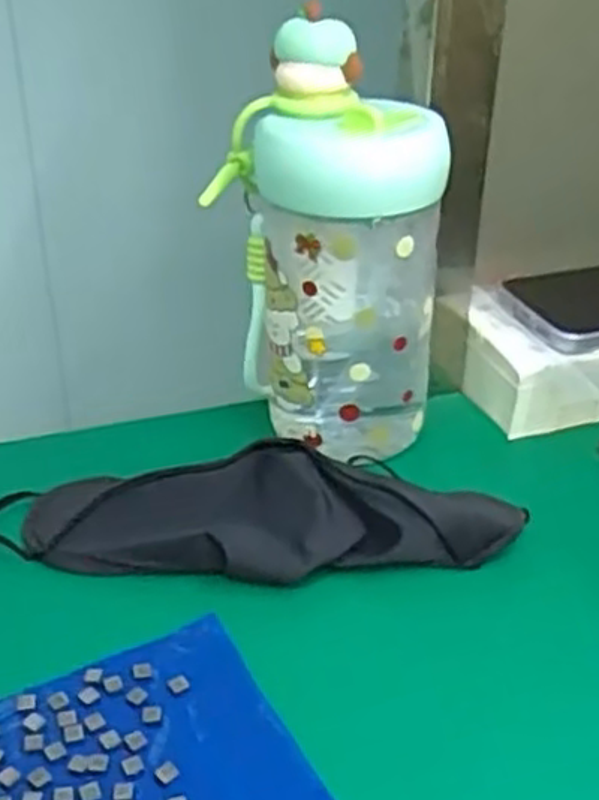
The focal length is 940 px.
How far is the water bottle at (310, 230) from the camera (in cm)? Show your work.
Endpoints: (336, 18), (293, 440)
True span: about 20.2 cm
Span in pixels = sqrt((336 - 293)^2 + (440 - 18)^2) = 424 px
Depth = focal length * true span / span in pixels = 940 * 20.2 / 424 = 44.8 cm
